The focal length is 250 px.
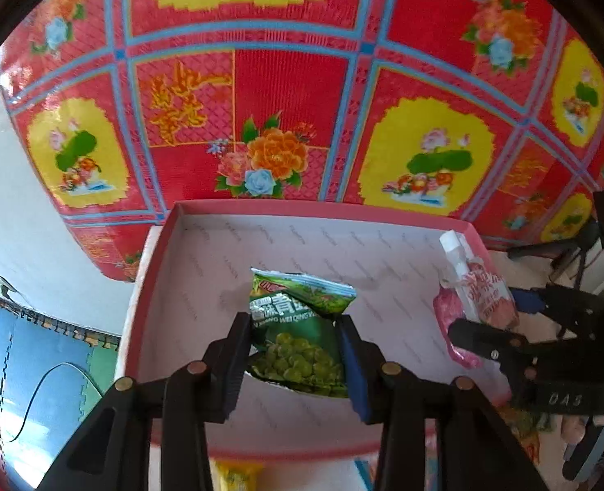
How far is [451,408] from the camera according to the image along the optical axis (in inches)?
2.24

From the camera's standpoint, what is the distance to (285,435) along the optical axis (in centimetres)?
11.8

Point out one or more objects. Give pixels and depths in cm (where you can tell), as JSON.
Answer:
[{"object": "shiny red sheet", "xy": [294, 99], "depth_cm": 13.3}, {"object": "yellow wrapped candy", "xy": [236, 484]}, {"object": "pouch", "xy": [478, 299], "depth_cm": 13.6}, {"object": "pink cardboard box", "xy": [154, 263], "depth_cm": 15.0}, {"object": "green pea snack bag", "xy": [300, 336], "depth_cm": 10.6}]

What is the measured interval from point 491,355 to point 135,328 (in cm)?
20.7

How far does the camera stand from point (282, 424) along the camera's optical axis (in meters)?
0.122

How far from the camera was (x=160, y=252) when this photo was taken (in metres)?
0.157

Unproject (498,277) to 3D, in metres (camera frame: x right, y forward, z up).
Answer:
(0.156, 0.152, -0.023)

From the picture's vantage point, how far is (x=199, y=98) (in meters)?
0.127

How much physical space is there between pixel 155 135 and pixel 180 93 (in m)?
0.037

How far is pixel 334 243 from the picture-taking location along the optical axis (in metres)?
0.213

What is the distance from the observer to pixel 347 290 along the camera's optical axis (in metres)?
0.118

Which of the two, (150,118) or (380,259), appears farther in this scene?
(380,259)

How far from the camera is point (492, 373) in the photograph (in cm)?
15.2

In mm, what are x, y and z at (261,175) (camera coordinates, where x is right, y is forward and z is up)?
(-30, 176, 52)

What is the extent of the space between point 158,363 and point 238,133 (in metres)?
0.160

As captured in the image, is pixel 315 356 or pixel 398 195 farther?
pixel 398 195

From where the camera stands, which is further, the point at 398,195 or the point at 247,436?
the point at 398,195

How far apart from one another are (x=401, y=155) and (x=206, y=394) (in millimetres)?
183
